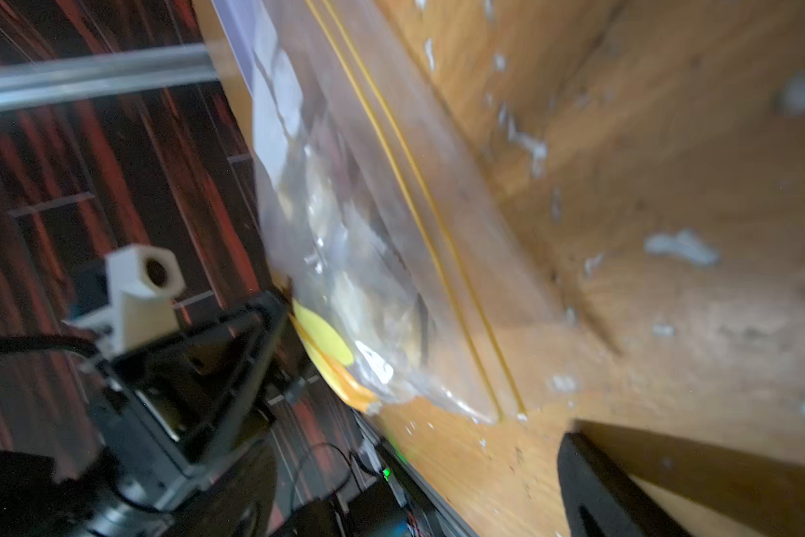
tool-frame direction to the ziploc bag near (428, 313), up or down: up
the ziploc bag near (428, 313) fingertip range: 4 centimeters
